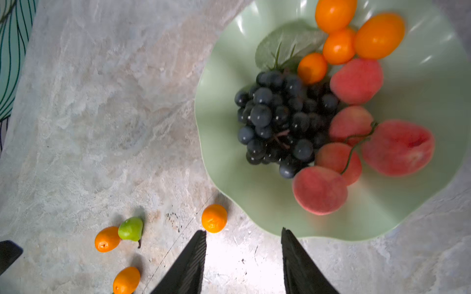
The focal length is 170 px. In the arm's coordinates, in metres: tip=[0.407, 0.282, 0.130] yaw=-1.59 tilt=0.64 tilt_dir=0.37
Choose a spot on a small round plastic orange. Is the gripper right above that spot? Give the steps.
Small round plastic orange: pixel (313, 64)
Where the gripper would land: (258, 210)
Gap right in the picture ≈ 0.056 m
Gap up in the picture ≈ 0.140 m
Picture right, in the arm's axes = (cos(yaw), sin(yaw)) = (cos(-1.59), sin(-1.59)) = (-0.019, -1.000)
Picture up, in the arm's axes = (-sin(yaw), cos(yaw)) = (1.000, -0.019)
Move = gap right × picture right + gap up × picture up = 0.056 × (-0.019, -1.000) + 0.140 × (1.000, -0.019) = (0.139, -0.059) m
Target = tip + move = (0.407, 0.282) + (0.139, -0.059) = (0.546, 0.223) m
Distance to move = √(0.139² + (-0.059)²) = 0.151 m
Lined up (within 0.02 m)? 0.151 ≥ 0.02, so no
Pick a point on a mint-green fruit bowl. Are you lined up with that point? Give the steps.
Mint-green fruit bowl: pixel (424, 95)
Where the gripper would land: (258, 210)
Gap right in the picture ≈ 0.136 m
Gap up in the picture ≈ 0.092 m
Picture right, in the arm's axes = (cos(yaw), sin(yaw)) = (cos(-1.59), sin(-1.59)) = (-0.019, -1.000)
Picture up, in the arm's axes = (-sin(yaw), cos(yaw)) = (1.000, -0.019)
Move = gap right × picture right + gap up × picture up = 0.136 × (-0.019, -1.000) + 0.092 × (1.000, -0.019) = (0.089, -0.138) m
Target = tip + move = (0.407, 0.282) + (0.089, -0.138) = (0.496, 0.144) m
Distance to move = √(0.089² + (-0.138)²) = 0.164 m
Lined up (within 0.02 m)? 0.164 ≥ 0.02, so no
